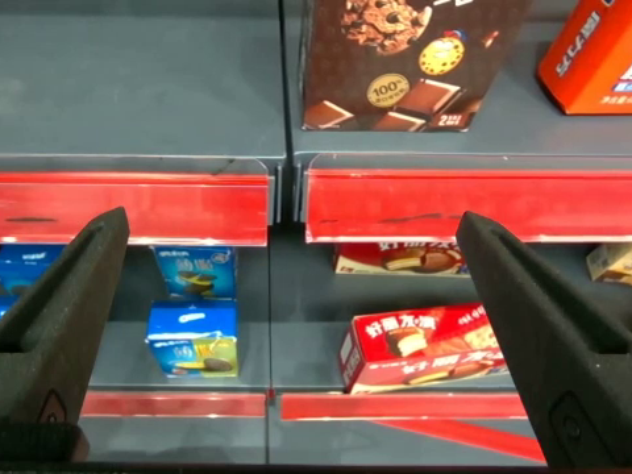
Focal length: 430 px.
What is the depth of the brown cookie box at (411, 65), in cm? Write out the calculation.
Physical size ≈ 9.0 cm
Edges: (302, 65), (499, 65)
Size in pixels = 499 - 302 = 197 px
Distance from the camera = focal length · physical size / size in pixels = 430 · 9.0 / 197 = 19.6 cm
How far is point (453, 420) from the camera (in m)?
0.598
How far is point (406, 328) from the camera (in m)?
0.492
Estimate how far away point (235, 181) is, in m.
0.218
